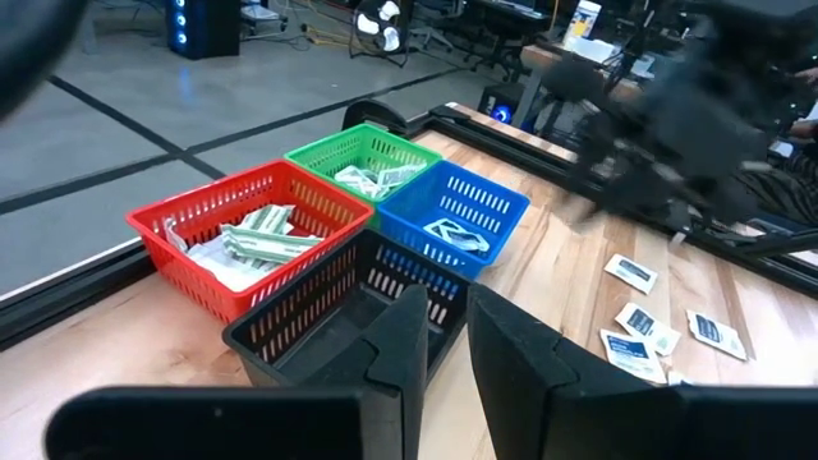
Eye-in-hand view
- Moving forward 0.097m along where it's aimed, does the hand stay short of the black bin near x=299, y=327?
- yes
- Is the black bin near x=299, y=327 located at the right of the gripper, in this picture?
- no
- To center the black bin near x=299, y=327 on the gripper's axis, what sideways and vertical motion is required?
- 0.090m left; 0.108m down
